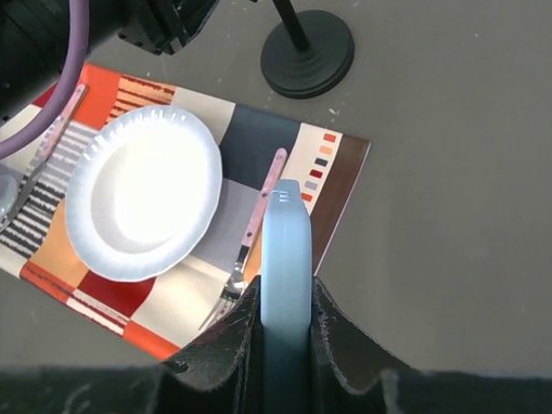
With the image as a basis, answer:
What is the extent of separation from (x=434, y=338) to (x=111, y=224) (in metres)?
0.379

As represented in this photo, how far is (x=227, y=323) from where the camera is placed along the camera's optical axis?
0.099 m

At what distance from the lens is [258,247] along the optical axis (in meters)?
0.457

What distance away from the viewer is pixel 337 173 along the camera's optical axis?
454 mm

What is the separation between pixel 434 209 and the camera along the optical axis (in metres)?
0.410

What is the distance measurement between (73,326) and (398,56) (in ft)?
1.616

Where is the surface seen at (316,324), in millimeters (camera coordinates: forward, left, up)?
(98, -9, -28)

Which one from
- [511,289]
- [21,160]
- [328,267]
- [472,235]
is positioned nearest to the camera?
[511,289]

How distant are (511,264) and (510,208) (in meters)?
0.053

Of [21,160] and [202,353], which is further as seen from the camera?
[21,160]

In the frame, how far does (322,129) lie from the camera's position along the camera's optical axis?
1.546 ft

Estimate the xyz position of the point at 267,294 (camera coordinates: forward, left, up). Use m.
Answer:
(0.099, 0.002, -0.021)

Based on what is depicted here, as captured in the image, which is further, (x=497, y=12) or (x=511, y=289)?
(x=497, y=12)

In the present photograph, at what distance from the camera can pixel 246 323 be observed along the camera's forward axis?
98mm

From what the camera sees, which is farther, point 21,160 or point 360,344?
point 21,160

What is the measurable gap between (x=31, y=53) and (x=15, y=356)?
442 mm

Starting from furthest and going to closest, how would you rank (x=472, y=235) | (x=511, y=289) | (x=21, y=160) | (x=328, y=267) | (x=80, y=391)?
(x=21, y=160) → (x=328, y=267) → (x=472, y=235) → (x=511, y=289) → (x=80, y=391)

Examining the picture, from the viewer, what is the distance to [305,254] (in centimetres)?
10.1

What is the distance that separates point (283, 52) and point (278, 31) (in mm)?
32

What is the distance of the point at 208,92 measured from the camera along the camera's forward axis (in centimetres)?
54.8

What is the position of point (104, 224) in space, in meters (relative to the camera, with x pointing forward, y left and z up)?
(0.512, 0.202, -0.022)

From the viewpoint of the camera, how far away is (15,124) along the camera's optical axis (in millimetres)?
646

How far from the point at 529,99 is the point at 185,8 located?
33.2 cm
